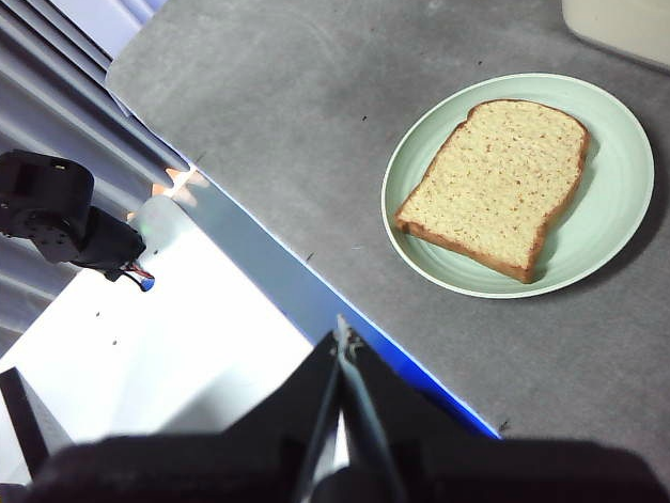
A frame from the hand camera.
Range to the white platform @ (165,348) (mm)?
approximately 466 mm

Find the distance between the spot at pixel (368,150) and the camera. (in mm)
approximately 469 mm

Could you estimate how far the spot at pixel (535,93) is from the camera (mm)?
approximately 396 mm

At what distance from the camera does the spot at pixel (452,173) appear (mm)?
approximately 390 mm

